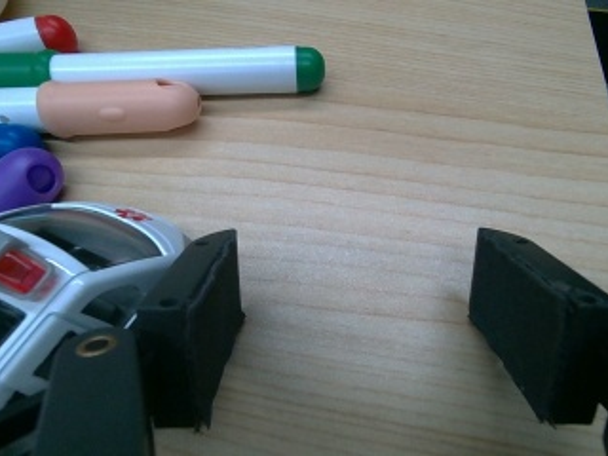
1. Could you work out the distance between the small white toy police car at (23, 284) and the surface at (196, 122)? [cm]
approx. 8.1 cm
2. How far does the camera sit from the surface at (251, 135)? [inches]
approx. 5.5 in
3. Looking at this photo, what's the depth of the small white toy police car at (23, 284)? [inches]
approx. 3.1 in
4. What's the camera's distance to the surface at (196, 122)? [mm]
approx. 144 mm
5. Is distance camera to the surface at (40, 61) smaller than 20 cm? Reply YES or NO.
YES
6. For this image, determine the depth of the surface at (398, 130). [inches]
approx. 5.5 in
